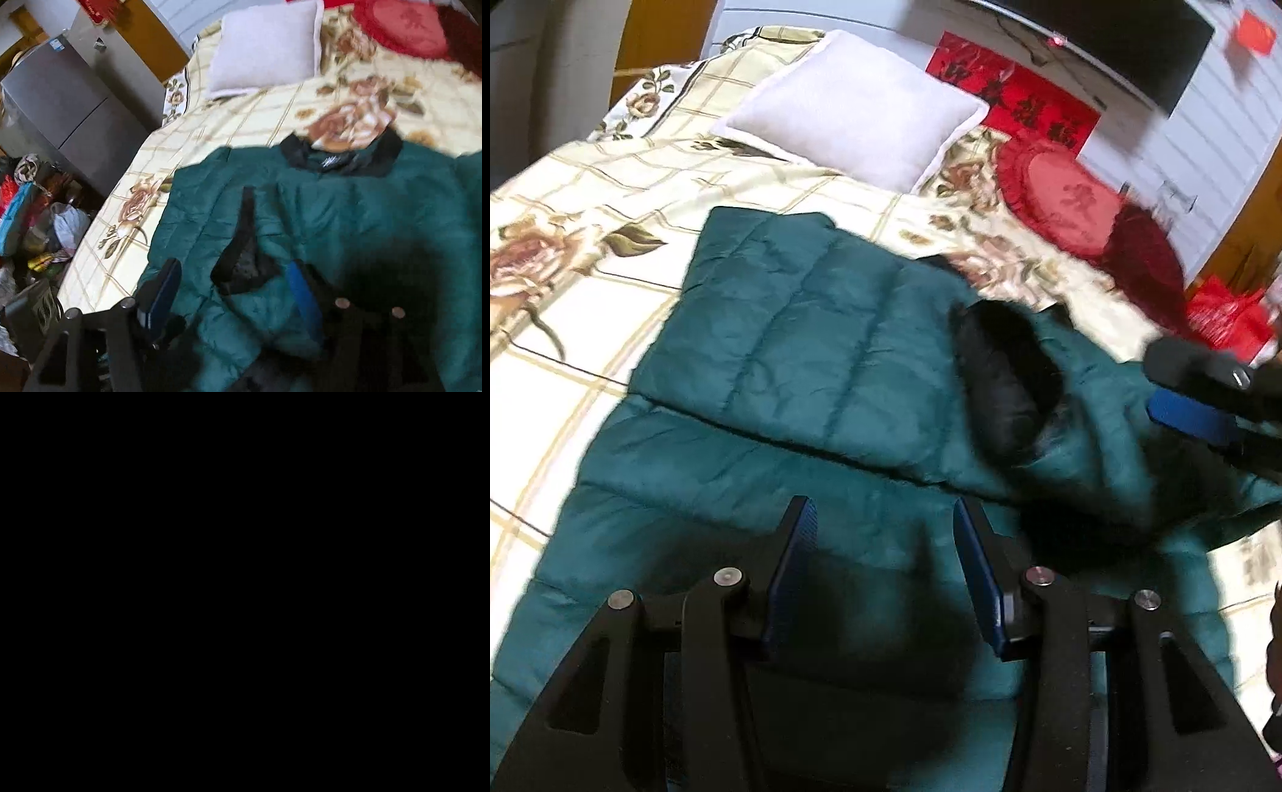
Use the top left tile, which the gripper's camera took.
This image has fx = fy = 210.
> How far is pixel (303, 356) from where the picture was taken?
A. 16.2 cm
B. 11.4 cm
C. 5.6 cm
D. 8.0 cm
B
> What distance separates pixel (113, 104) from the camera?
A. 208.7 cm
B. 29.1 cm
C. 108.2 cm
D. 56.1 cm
C
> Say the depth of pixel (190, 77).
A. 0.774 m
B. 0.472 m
A
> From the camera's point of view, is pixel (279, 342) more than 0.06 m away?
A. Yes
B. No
A
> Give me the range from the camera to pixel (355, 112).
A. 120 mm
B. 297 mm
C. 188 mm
B
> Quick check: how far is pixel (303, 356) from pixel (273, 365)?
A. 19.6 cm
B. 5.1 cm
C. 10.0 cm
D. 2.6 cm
D
